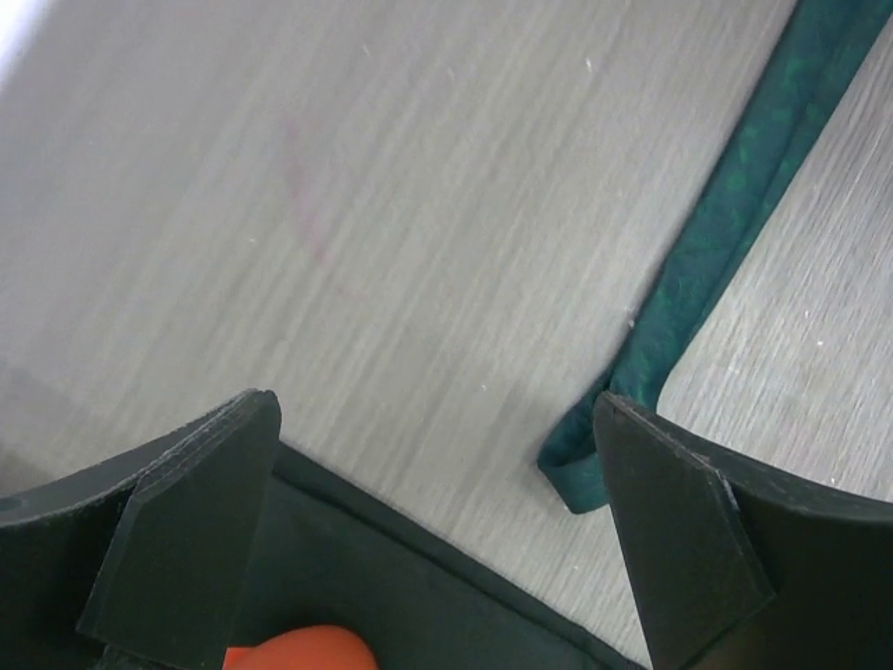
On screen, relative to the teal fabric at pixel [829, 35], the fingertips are lower.
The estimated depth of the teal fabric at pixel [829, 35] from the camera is 0.330 m.
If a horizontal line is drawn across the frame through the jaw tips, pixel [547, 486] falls below it.
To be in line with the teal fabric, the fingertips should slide 0.238 m right.
